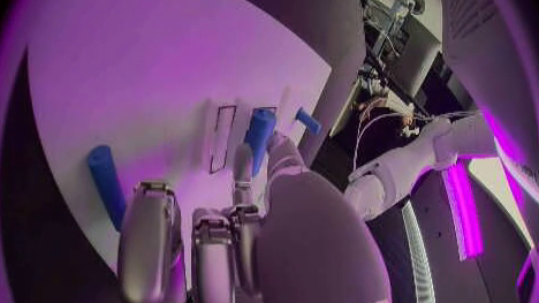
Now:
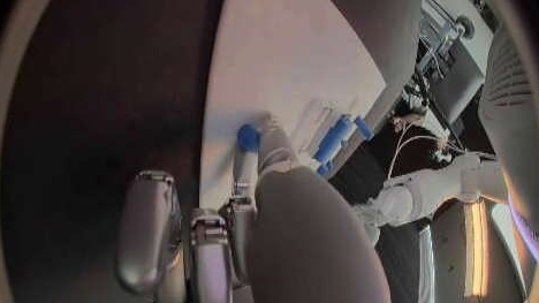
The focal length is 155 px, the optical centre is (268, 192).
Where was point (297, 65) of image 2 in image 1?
[146, 68]
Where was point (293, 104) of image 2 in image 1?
[168, 118]
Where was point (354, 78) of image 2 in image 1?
[271, 62]
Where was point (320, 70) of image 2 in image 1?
[195, 61]
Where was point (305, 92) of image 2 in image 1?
[183, 97]
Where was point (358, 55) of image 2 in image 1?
[264, 29]
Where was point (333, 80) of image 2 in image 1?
[229, 69]
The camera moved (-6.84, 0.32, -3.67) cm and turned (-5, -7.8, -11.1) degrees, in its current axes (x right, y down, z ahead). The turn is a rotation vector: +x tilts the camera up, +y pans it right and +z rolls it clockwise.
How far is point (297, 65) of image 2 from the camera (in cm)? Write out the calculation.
Same point in image 1: (146, 68)
Lens distortion: too large to triangulate
Estimated depth ~ 9.8 cm
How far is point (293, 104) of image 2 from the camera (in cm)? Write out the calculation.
Same point in image 1: (168, 118)
Lens distortion: too large to triangulate
Estimated depth ~ 12.9 cm
